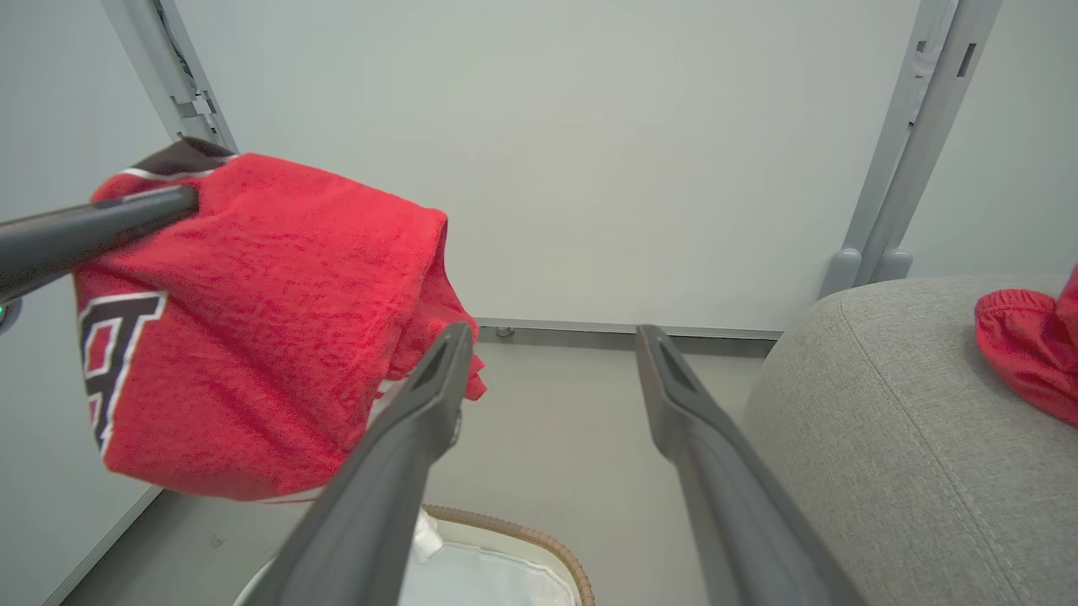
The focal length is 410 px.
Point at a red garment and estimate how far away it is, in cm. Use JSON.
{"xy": [271, 308], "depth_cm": 15.4}
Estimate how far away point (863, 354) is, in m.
0.30
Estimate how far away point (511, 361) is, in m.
0.79
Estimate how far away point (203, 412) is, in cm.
15.0
